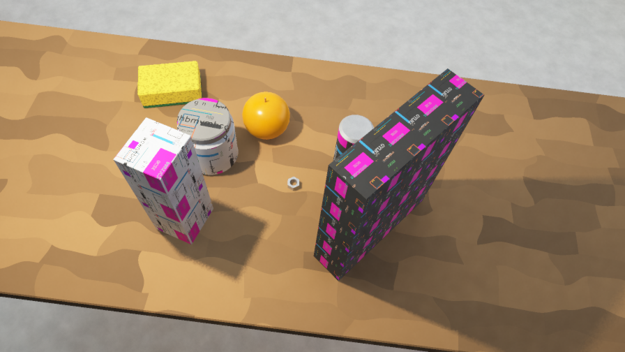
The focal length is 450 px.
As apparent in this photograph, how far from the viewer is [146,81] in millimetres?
819

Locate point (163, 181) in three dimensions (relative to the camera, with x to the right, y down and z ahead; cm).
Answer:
(-17.7, 0.6, 54.1)

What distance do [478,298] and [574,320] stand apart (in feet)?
0.475

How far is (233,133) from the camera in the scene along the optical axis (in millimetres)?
727

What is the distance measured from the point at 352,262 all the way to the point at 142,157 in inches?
12.88

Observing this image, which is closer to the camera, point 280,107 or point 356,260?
point 356,260

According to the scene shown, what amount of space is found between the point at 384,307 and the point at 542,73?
1667mm

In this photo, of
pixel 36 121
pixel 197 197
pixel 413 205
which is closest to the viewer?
pixel 197 197

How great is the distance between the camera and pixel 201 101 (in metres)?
0.721

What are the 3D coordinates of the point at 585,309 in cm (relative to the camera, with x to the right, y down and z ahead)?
(41.9, 20.4, 69.7)

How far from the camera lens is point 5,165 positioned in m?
0.764

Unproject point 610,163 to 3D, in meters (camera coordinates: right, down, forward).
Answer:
(0.548, -0.024, 0.835)

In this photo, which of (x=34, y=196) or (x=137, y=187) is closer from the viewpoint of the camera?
(x=137, y=187)

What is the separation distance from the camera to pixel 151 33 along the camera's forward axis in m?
1.940

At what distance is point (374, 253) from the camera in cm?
72.2

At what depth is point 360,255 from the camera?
26.91 inches

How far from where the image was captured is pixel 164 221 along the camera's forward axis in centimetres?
66.8

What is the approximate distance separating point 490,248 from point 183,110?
1.771 feet

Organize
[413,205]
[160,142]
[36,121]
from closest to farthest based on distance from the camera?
[160,142]
[413,205]
[36,121]

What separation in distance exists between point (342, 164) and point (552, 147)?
55.8 centimetres

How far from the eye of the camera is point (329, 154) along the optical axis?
2.661 ft

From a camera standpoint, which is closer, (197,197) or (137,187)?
(137,187)

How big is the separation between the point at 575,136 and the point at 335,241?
0.559m
